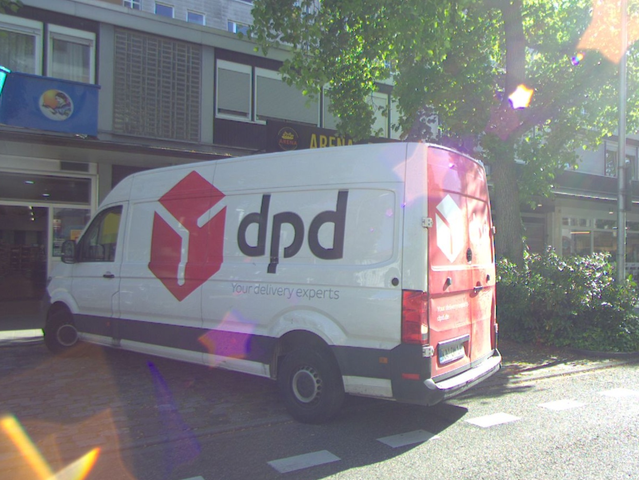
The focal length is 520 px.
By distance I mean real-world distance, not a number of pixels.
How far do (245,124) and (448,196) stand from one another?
35.9ft

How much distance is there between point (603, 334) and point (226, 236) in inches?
251

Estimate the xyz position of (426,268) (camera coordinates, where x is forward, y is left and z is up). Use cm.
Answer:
(433, -91, -23)

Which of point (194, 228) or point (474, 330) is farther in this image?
point (194, 228)

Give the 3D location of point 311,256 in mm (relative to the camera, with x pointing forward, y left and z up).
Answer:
(4855, 73, -148)

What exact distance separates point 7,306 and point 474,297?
10563 mm

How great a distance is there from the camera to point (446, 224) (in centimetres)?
460

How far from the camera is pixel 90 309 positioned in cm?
700

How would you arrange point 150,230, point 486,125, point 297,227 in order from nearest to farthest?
1. point 297,227
2. point 150,230
3. point 486,125

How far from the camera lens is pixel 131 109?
44.1ft

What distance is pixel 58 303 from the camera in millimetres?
7967

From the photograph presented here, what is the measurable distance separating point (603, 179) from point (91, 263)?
22415mm

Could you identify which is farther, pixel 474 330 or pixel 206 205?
pixel 206 205

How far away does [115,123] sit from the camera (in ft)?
43.5

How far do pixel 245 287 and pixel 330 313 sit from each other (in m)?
1.04

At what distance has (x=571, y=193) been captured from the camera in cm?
1849

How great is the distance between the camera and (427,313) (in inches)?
170

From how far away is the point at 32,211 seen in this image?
2974 cm

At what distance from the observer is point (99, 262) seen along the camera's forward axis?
22.6ft

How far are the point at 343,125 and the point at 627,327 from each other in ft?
23.3

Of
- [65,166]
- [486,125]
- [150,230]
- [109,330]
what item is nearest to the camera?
[150,230]

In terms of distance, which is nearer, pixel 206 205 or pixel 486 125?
pixel 206 205

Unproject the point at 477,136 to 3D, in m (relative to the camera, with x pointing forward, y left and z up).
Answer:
(9.61, -2.98, 1.87)
